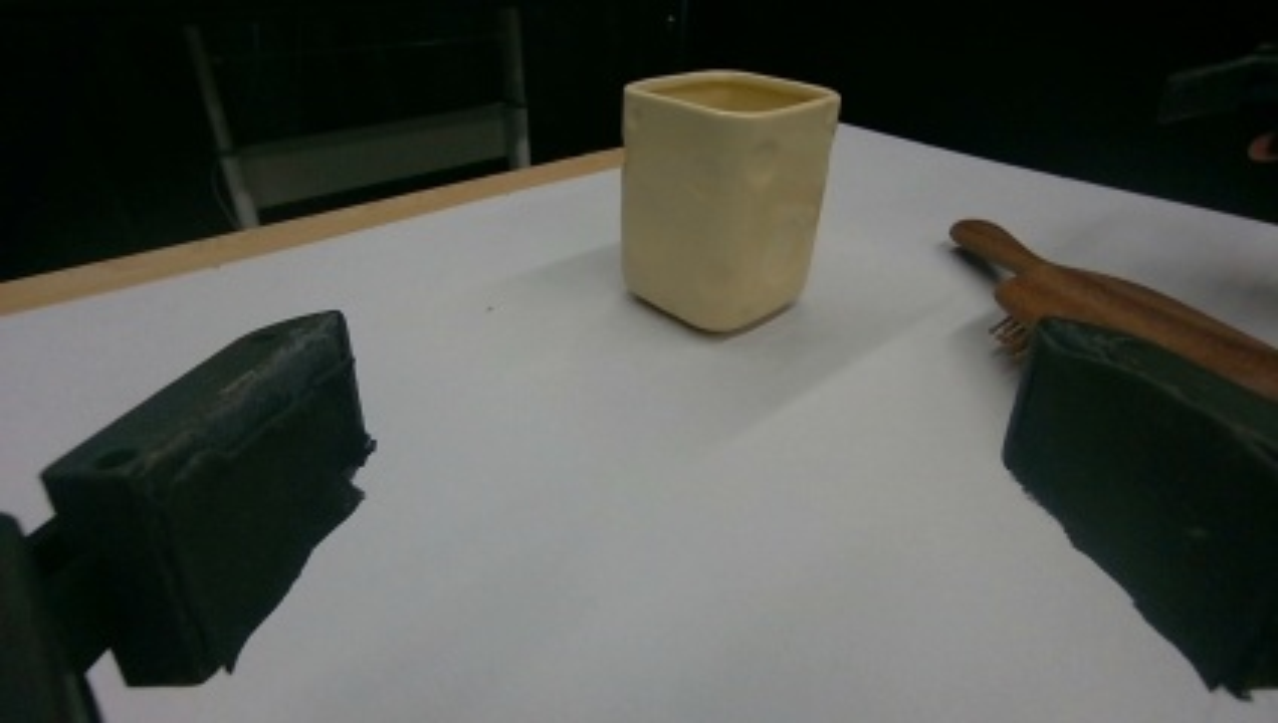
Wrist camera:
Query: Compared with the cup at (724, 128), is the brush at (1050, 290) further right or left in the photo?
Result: right
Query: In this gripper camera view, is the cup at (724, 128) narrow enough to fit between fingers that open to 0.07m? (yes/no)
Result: no
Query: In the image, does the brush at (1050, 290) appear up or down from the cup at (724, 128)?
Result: down
